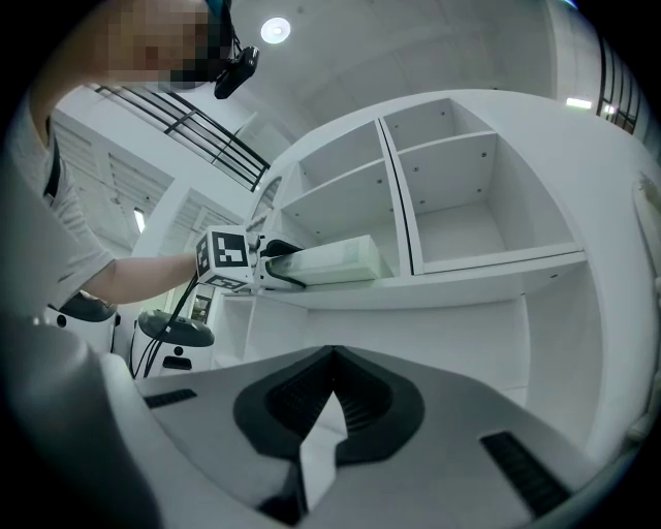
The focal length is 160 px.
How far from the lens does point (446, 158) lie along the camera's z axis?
28.9 cm

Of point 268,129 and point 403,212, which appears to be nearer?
point 403,212

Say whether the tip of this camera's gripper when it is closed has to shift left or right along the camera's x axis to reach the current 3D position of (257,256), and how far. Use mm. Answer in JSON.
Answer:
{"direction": "left", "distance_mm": 124}

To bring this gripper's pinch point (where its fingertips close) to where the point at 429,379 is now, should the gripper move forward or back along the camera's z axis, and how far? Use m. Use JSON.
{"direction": "back", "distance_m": 0.052}

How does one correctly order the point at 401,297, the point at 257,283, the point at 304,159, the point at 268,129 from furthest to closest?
the point at 268,129 → the point at 304,159 → the point at 401,297 → the point at 257,283

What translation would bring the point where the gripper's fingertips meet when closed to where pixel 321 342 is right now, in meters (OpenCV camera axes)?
(-0.031, 0.217, 0.408)

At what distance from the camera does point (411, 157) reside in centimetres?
31.2

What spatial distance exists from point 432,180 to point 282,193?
1.709 ft

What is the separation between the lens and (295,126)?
2890 millimetres

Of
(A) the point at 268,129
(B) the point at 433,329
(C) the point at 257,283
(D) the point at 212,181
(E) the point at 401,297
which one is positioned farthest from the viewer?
(A) the point at 268,129

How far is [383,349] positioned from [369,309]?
0.125 metres

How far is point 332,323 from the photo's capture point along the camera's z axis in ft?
1.703

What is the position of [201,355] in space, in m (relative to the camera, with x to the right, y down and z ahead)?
(-0.860, 0.597, 0.762)

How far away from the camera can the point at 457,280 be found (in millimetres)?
172

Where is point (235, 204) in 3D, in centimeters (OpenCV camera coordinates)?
(-123.5, -78.7, 173.9)

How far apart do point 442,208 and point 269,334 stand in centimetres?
68.6

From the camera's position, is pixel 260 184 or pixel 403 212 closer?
pixel 403 212

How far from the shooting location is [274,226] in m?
0.509

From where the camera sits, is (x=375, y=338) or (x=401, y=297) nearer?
(x=401, y=297)

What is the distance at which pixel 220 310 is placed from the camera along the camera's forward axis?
0.551m

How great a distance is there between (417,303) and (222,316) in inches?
27.42

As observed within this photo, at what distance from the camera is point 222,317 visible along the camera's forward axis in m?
0.548

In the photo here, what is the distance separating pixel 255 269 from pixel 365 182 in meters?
0.365

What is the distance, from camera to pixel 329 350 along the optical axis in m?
0.099

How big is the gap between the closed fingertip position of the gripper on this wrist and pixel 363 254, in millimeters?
151

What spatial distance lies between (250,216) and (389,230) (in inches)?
25.03

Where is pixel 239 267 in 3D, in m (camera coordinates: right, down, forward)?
(-0.135, 0.002, 0.206)
